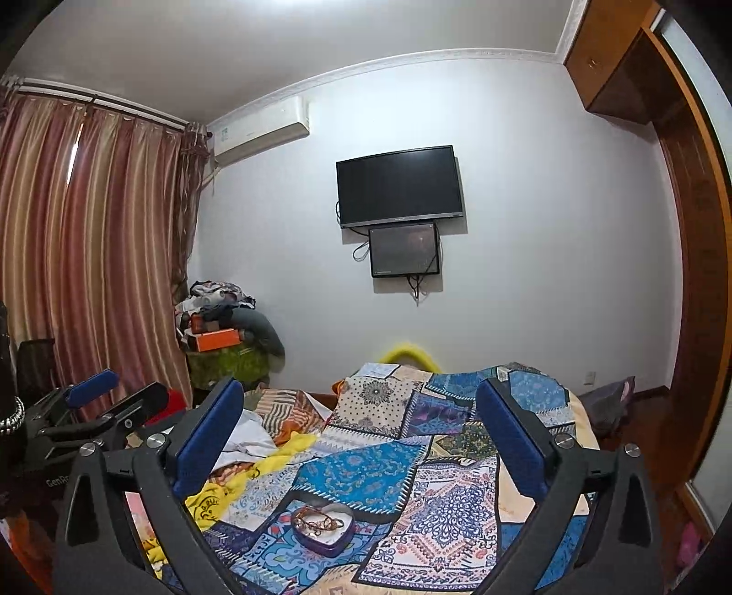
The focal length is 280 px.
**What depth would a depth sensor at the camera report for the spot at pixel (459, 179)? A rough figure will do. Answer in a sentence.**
The camera is 1.5 m from the spot at pixel (459, 179).

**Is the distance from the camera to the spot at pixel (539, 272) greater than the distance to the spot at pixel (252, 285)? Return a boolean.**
false

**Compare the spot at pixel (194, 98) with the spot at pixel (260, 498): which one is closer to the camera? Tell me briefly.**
Going with the spot at pixel (260, 498).

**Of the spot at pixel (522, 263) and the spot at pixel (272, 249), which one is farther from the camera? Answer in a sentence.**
The spot at pixel (272, 249) is further.

